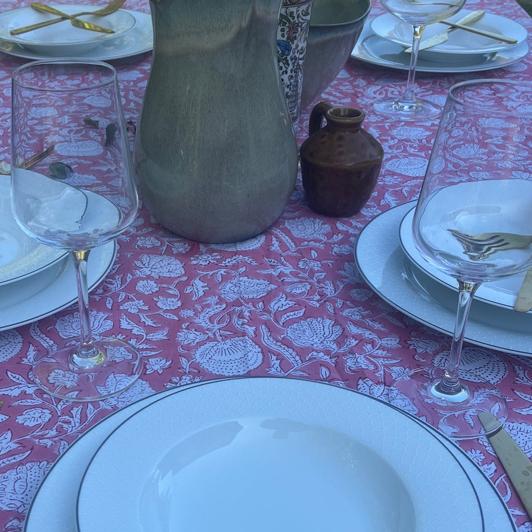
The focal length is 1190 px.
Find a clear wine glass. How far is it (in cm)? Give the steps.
Pixel: (478, 210)
Edge pixels: (448, 432), (506, 79)
Apparent size = √((506 - 448)² + (432 - 79)²) = 358 px
Actual size ≈ 23.5 cm
Depth = focal length × actual size / apparent size = 1190 × 23.5 / 358 = 78.1 cm
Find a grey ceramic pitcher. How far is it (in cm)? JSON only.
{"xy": [215, 111], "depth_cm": 94.6}
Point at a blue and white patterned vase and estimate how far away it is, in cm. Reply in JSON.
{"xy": [294, 38], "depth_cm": 108.7}
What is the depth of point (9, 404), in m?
0.832
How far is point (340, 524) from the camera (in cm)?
71.8
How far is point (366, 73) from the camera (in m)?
1.426
